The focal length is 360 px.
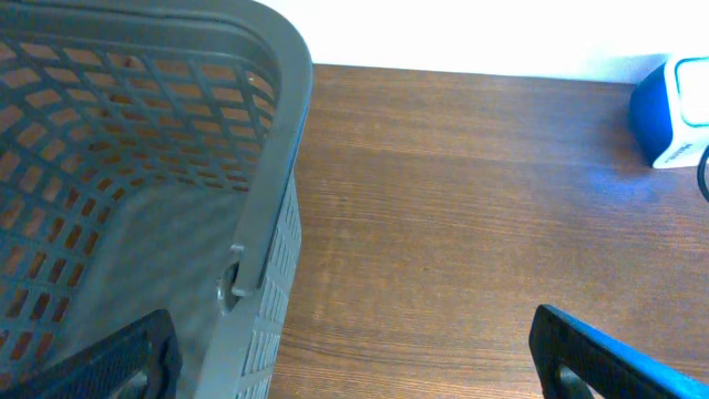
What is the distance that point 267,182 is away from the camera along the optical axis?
0.17 m

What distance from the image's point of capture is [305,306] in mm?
421

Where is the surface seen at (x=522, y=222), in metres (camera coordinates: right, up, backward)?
(0.212, -0.027, -0.456)

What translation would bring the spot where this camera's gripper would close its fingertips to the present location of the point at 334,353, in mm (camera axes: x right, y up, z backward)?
(-24, -136, -305)

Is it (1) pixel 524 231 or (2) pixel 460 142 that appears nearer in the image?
(1) pixel 524 231

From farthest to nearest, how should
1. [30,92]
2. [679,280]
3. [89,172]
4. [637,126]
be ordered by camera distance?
[637,126] > [679,280] > [89,172] > [30,92]

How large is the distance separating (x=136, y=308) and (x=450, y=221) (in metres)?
0.39

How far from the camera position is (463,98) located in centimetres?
53.4

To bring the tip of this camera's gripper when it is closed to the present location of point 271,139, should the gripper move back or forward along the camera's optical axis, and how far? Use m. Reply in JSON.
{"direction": "forward", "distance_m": 0.083}

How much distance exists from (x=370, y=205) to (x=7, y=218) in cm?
36.2

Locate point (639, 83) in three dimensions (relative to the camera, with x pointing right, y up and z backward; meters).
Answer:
(0.426, 0.176, -0.534)

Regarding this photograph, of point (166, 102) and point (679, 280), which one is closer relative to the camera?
point (166, 102)

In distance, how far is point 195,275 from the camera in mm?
427

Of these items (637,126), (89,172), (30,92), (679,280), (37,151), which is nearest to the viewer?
(30,92)

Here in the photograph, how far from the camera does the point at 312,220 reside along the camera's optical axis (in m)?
0.46

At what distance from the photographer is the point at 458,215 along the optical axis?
0.46 metres

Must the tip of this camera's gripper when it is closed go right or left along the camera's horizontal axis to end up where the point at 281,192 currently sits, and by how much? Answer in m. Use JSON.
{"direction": "left", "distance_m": 0.034}

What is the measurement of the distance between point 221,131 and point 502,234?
348 millimetres

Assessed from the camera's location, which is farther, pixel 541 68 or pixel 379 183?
pixel 541 68

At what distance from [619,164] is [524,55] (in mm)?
199

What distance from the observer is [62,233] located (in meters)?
0.37

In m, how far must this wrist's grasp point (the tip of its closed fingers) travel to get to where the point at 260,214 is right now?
0.08

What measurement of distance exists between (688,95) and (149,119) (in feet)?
1.99

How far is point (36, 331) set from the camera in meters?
0.35

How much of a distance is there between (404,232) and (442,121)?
17.9 centimetres

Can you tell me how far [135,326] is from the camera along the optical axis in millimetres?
84

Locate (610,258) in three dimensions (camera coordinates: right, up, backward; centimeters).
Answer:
(31.1, -7.1, -43.5)
